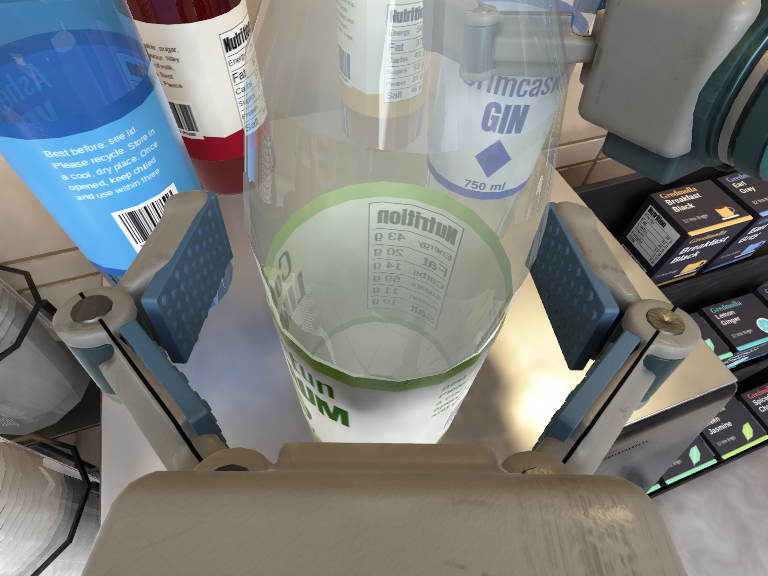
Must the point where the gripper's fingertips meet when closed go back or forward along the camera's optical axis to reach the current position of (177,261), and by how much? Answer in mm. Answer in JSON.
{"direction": "back", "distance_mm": 32}

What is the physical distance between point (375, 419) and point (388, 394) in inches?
0.90

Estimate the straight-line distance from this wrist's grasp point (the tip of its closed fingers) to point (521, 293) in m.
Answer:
0.22

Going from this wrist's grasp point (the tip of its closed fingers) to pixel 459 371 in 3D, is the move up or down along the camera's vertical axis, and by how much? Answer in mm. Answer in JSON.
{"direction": "down", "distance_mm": 42}

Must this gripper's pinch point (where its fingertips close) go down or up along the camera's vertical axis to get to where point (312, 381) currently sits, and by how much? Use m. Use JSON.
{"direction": "down", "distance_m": 0.047}

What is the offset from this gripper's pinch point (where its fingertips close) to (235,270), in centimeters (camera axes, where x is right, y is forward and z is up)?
(-11.2, 19.3, -0.5)

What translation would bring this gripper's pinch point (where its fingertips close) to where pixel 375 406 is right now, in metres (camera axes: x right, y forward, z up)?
(-0.002, -0.006, -0.054)

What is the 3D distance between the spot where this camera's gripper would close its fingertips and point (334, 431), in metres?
0.08

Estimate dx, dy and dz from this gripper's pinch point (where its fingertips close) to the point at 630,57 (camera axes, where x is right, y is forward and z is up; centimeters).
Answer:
(9.1, 2.3, 6.6)

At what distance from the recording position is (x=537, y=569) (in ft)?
0.16

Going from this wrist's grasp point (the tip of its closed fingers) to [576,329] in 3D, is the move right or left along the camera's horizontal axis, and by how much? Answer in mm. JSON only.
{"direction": "right", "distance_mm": 50}

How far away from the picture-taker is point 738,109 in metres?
0.14

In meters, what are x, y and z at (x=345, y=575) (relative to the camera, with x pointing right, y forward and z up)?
(-0.004, 0.047, -0.031)

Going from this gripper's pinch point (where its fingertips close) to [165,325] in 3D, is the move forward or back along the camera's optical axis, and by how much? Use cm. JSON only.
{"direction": "back", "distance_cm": 3.6}

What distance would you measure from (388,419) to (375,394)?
0.068 ft

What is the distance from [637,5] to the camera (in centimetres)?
14.9

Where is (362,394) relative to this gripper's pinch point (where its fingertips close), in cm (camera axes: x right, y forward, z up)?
(-0.5, -1.3, -4.9)

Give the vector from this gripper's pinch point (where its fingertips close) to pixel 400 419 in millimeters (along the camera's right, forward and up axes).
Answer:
(6, 4, -61)

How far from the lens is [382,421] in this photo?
0.14 metres

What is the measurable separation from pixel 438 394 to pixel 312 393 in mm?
43
